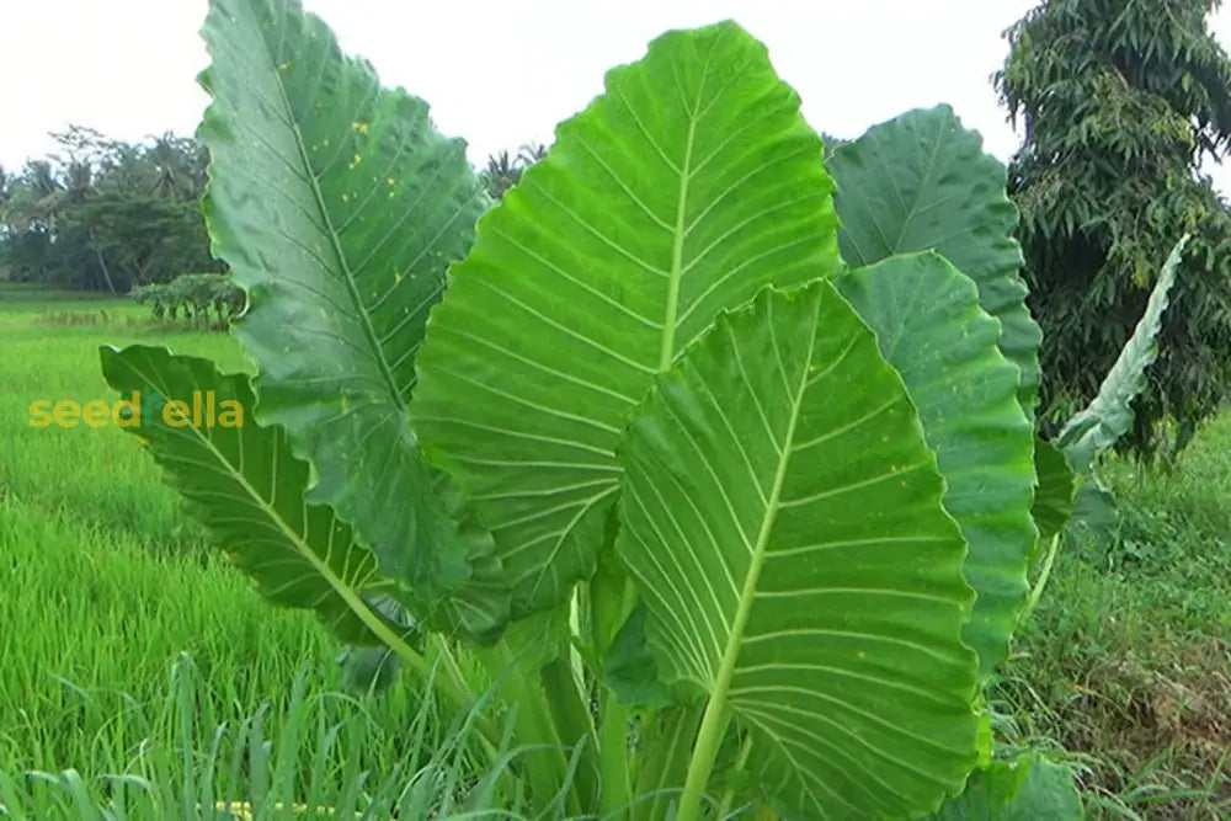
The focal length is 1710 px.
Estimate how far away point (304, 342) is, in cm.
231.8
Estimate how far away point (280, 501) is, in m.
2.599
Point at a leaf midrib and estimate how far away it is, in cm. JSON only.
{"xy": [751, 582], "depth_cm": 216.3}
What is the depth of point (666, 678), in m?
2.381
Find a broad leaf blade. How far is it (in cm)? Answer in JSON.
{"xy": [614, 288], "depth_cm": 230.9}
